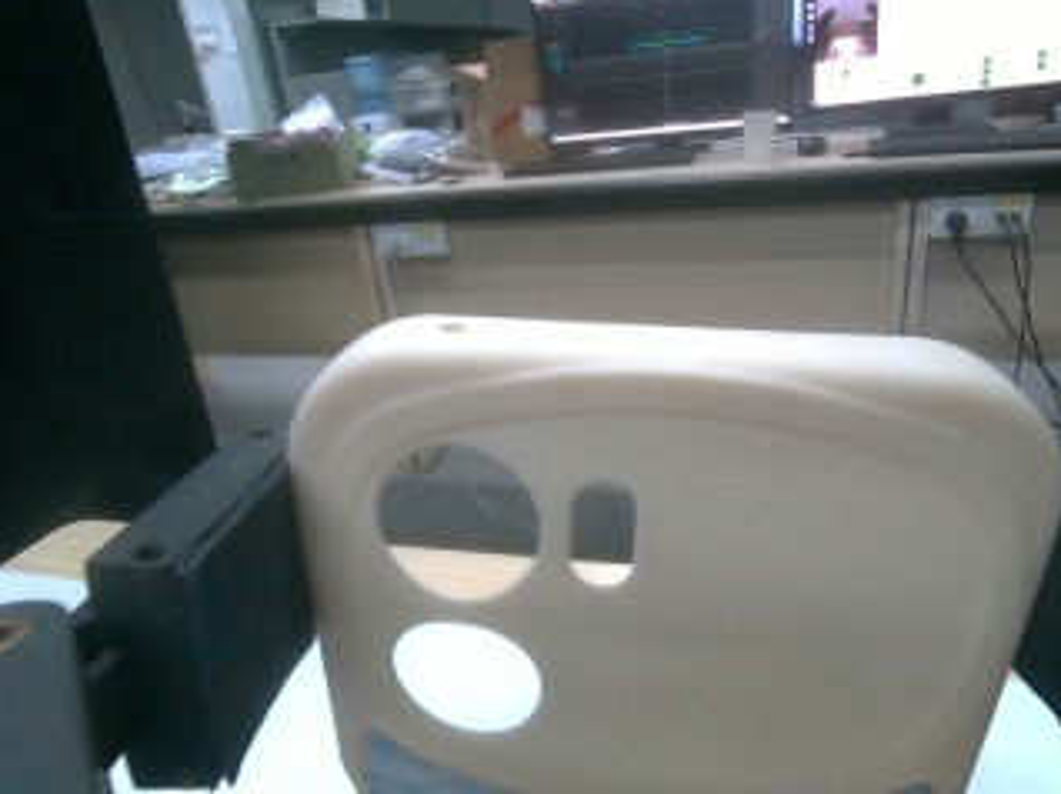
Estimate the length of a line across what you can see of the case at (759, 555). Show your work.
Actual size: about 7.9 cm
Opposite edges: (308, 555), (1045, 555)
Size in pixels = 1045 - 308 = 737 px
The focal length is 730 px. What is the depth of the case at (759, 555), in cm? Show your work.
Distance = focal length * actual size / size in pixels = 730 * 7.9 / 737 = 7.8 cm
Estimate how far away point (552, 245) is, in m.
1.632
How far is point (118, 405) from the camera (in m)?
1.425
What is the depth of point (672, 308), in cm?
163.0
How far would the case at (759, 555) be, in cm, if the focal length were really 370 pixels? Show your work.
Distance = focal length * actual size / size in pixels = 370 * 7.9 / 737 = 4.0 cm
